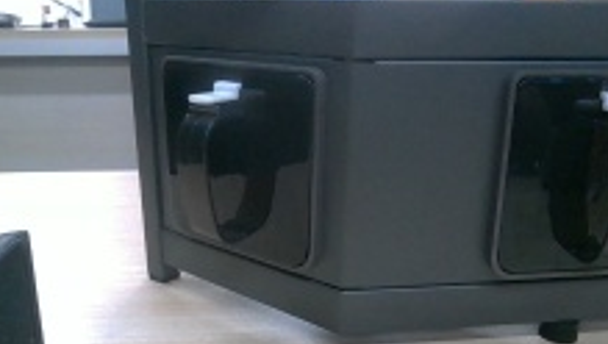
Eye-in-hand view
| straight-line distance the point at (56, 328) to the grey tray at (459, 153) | 171 millimetres. |
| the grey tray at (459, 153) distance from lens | 210 millimetres. |
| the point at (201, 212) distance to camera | 214 millimetres. |
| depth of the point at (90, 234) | 358 millimetres. |
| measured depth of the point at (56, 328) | 237 millimetres. |
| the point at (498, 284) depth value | 226 millimetres. |
